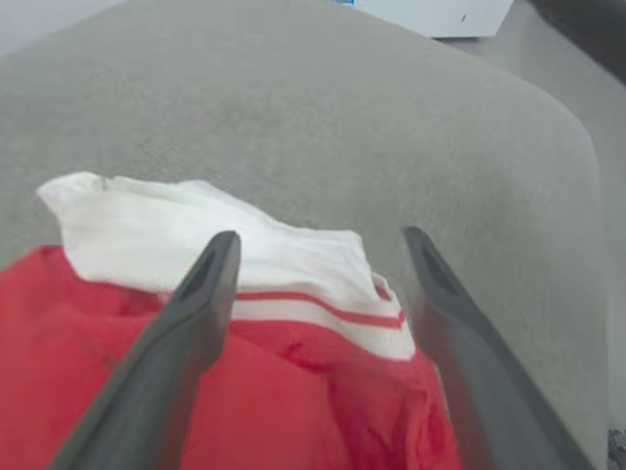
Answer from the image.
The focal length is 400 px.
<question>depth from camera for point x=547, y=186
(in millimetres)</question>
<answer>317</answer>
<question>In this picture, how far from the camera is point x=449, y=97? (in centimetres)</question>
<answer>36.7</answer>
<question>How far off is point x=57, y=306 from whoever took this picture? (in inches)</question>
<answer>6.0</answer>
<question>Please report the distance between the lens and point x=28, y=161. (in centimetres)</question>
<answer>24.2</answer>
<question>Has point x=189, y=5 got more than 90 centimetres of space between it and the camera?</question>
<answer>nope</answer>
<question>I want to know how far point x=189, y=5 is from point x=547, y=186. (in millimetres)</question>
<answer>385</answer>
